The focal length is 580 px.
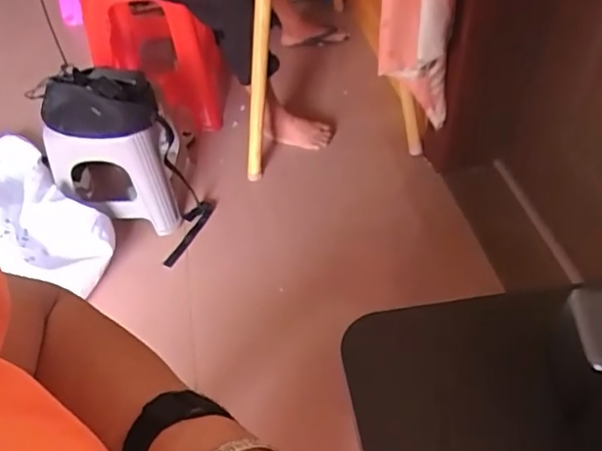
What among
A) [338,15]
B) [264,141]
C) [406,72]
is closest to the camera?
[406,72]

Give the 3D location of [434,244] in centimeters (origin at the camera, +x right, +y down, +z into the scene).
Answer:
(38.7, 5.7, 171.8)

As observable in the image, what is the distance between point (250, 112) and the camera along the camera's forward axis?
158.2 centimetres

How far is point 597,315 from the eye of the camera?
32.1 cm

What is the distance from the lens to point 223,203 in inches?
65.96

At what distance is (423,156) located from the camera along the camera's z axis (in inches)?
66.19

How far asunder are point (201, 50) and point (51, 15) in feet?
3.429

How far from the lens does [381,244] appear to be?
5.727 ft

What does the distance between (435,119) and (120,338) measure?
4.114 feet

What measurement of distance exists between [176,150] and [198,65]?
9.25 inches

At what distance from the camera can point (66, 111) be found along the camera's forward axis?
1.242m

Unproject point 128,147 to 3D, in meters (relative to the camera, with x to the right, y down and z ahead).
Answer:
(-0.386, -0.174, 1.277)

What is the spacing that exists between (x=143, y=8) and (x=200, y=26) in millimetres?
396

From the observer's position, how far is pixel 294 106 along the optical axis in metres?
1.883

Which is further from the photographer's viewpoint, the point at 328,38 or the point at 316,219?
the point at 328,38

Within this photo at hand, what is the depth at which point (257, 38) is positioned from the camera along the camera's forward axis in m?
1.374

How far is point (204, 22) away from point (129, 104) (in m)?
0.303

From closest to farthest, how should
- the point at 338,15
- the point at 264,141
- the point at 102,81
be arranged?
the point at 102,81
the point at 264,141
the point at 338,15

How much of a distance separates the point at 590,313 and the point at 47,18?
2370 mm

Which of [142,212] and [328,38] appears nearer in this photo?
[142,212]

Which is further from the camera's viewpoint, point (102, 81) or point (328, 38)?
point (328, 38)

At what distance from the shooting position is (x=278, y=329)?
66.39 inches

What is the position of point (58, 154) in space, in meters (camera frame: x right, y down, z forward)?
(-0.560, -0.164, 1.303)
